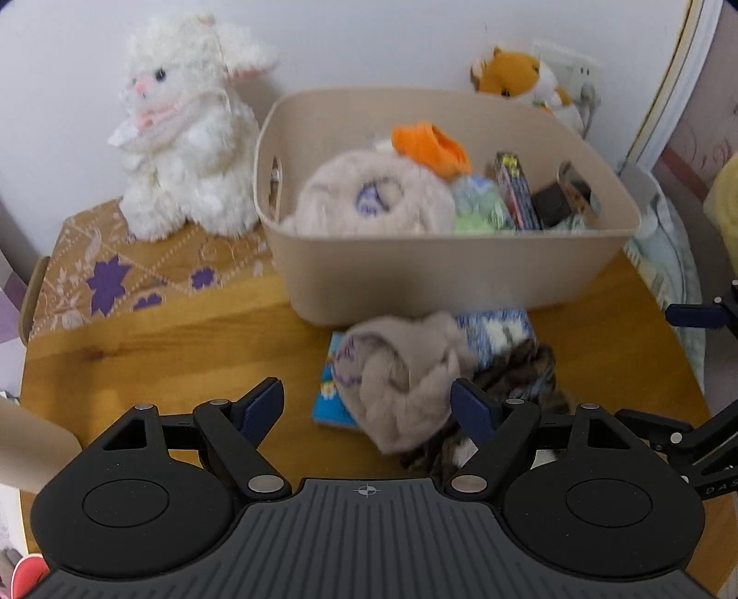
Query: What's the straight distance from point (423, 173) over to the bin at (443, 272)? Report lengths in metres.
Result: 0.06 metres
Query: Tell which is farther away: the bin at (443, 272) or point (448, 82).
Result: Point (448, 82)
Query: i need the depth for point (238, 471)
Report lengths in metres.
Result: 0.06 metres
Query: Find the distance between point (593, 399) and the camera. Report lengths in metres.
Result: 0.25 metres
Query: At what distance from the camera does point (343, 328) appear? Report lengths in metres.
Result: 0.28 metres
